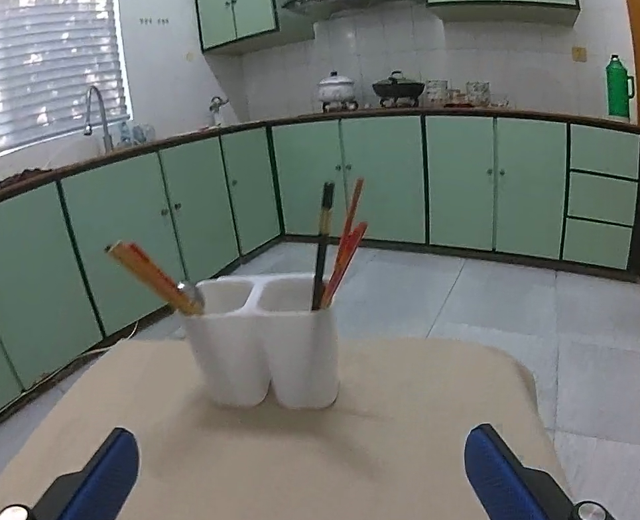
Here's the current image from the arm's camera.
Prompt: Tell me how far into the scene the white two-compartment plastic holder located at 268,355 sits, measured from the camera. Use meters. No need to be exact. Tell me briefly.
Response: About 0.37 m from the camera.

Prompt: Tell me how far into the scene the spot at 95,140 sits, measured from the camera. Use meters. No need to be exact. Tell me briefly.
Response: About 1.85 m from the camera.

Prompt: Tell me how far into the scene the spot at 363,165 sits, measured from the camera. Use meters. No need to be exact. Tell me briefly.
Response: About 2.16 m from the camera.

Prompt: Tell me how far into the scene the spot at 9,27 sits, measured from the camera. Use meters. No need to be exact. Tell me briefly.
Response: About 1.29 m from the camera.

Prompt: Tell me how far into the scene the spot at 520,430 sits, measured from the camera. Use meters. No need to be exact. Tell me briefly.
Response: About 0.33 m from the camera.

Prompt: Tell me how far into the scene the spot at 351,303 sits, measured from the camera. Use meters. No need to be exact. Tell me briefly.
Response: About 1.71 m from the camera.

